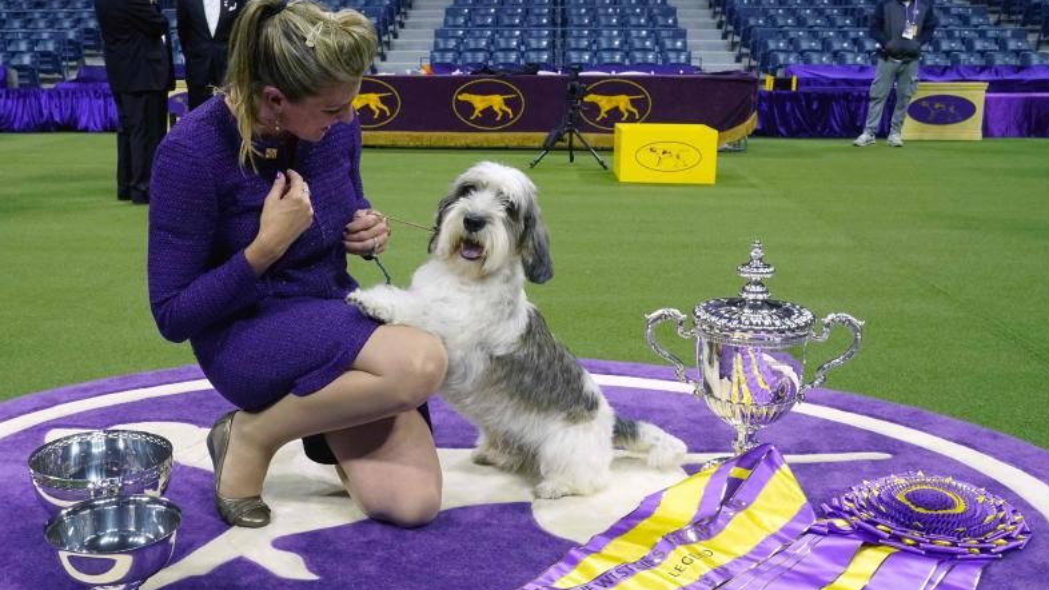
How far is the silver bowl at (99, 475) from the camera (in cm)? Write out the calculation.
Edges: (30, 476), (172, 456)
Physical span: about 35.0 cm
Span in the image = sqrt((172 - 30)^2 + (476 - 456)^2) = 143 px
Focal length: about 1040 px
Depth = focal length * physical span / span in the image = 1040 * 35.0 / 143 = 254.5 cm
